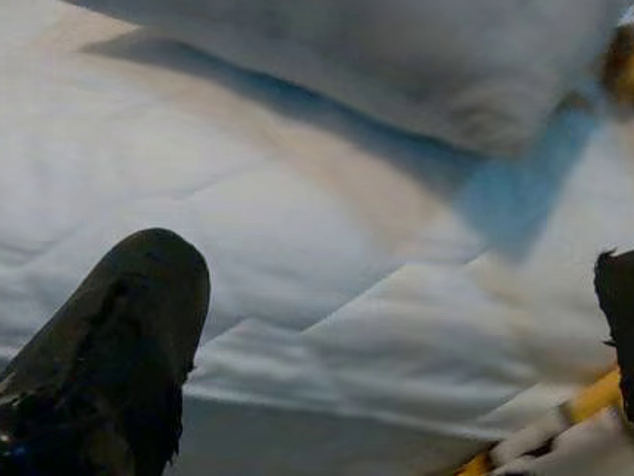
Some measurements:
Between the spot at [172, 268] and the spot at [453, 97], the lens is nearest to the spot at [172, 268].
The spot at [321, 469] is farther from the camera than the spot at [403, 401] by 67 mm.
Comparing the spot at [553, 321] and the spot at [621, 127], the smaller distance from the camera belongs to the spot at [553, 321].
Taking depth into account, the spot at [321, 469] and the spot at [346, 456] are 30 mm apart.
